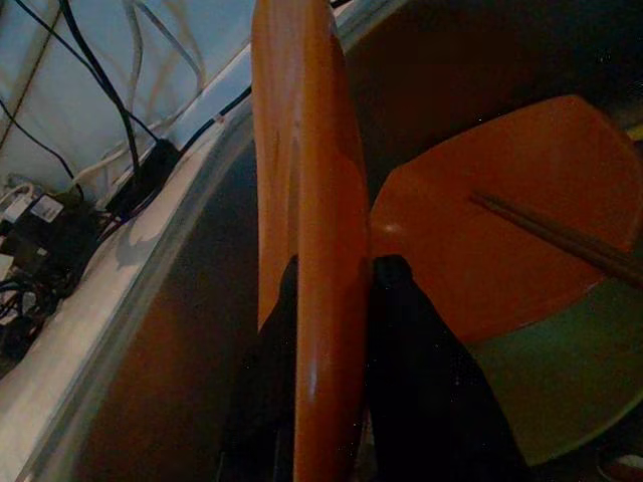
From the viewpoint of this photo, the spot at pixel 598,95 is 29.3 centimetres away.
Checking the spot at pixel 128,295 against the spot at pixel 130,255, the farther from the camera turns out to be the spot at pixel 130,255.
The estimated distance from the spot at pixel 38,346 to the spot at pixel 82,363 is 26.1 centimetres.
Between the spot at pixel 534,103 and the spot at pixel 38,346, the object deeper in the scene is the spot at pixel 38,346.
